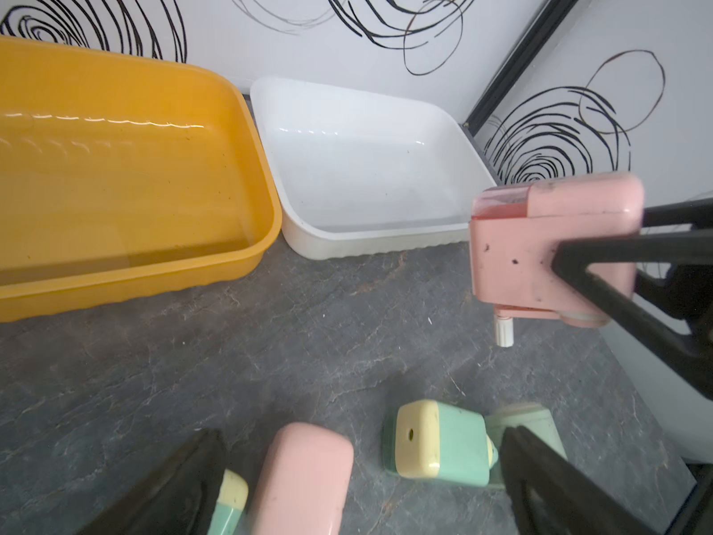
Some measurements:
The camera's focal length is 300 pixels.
By how much, and which way, is the yellow bin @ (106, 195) off to the side of the gripper?
Answer:
To line the gripper up with the yellow bin, it needs to move 259 mm left.
Could you tell me how far to the left or right the pink sharpener @ (525, 218) is from the fingers?
Answer:
Laterally, the pink sharpener @ (525, 218) lies away from the gripper tips by 89 mm right.
How far forward, along the gripper's axis, is the yellow bin from the tips of the jaws?
Answer:
The yellow bin lies ahead of the gripper tips, along the gripper axis, by 243 mm.
